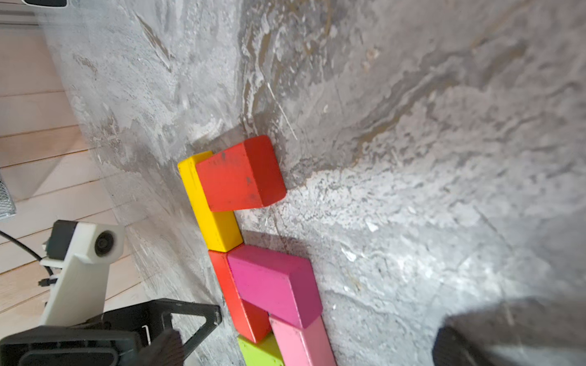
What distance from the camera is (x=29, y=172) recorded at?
0.594 meters

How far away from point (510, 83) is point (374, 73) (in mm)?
35

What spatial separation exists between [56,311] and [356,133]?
0.261m

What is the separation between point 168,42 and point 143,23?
0.036m

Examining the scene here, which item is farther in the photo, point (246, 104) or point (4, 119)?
point (4, 119)

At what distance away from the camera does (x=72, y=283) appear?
0.767 ft

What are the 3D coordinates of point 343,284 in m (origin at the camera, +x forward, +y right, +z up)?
(0.124, 0.023, -0.043)

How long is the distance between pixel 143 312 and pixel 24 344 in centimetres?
10.6

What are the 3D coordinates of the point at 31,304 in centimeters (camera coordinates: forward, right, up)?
(59.1, -52.7, -23.0)

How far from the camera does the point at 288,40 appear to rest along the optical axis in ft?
0.345

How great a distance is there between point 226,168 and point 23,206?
676 mm

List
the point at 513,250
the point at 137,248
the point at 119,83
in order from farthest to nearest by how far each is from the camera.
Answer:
the point at 137,248 > the point at 119,83 > the point at 513,250

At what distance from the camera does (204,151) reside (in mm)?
188

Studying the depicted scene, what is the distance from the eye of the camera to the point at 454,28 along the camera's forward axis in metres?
0.065

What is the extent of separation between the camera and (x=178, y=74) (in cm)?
18.2

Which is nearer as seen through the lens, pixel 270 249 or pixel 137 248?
pixel 270 249

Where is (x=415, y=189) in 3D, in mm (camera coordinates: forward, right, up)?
(84, 39, -2)

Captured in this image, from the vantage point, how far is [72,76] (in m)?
0.450

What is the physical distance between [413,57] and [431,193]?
3.7 centimetres

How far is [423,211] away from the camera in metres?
0.085

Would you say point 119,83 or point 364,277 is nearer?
point 364,277

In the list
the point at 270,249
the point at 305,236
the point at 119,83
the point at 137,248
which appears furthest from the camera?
the point at 137,248

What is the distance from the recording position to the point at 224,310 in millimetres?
262
